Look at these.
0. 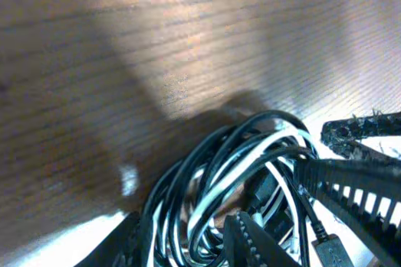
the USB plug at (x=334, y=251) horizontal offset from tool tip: right 74 mm
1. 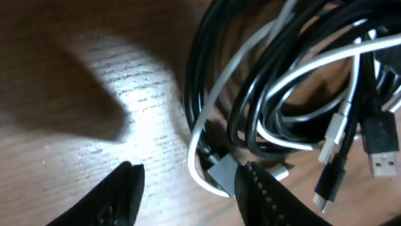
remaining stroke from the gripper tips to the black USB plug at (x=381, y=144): 33 mm
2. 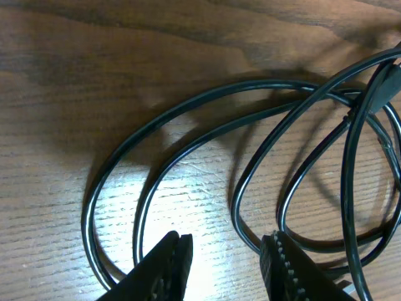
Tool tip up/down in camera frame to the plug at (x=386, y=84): up
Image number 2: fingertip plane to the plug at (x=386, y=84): 59 mm
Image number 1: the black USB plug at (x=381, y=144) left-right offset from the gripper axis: right 101 mm
